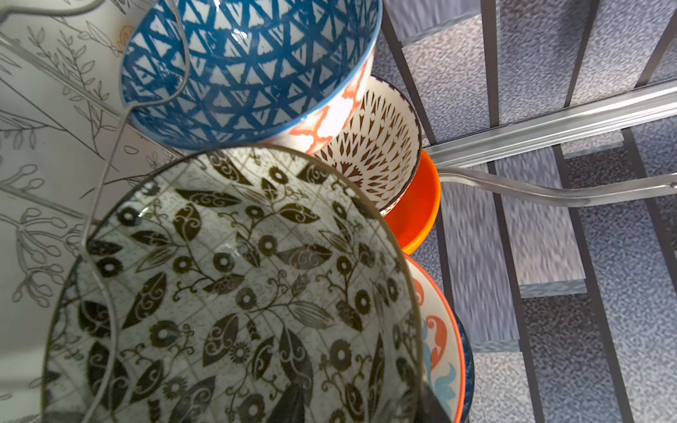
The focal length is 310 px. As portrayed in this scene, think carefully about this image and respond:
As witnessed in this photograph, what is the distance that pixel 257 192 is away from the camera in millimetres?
114

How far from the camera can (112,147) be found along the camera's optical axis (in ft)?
0.518

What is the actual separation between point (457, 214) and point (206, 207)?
45.2cm

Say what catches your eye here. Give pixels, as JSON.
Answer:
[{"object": "black-white bowl", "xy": [219, 303]}]

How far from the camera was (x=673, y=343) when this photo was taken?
1.105 ft

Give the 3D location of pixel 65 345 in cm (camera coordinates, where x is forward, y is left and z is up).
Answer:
(9.9, 8.4, -3.9)

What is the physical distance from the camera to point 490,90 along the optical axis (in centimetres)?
40.1

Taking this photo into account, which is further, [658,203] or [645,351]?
[658,203]

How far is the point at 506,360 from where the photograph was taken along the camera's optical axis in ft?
1.347

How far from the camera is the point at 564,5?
29.6cm

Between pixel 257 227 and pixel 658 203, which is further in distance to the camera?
pixel 658 203

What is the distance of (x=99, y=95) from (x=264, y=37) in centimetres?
8.9

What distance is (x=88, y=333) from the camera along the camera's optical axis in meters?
0.103

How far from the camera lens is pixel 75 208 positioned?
0.470 feet

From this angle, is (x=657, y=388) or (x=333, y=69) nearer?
(x=333, y=69)

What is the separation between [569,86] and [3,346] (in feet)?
1.774

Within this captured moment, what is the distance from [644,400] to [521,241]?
0.703 feet

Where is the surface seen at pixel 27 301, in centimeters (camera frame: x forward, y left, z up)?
(12.3, 11.8, -3.2)
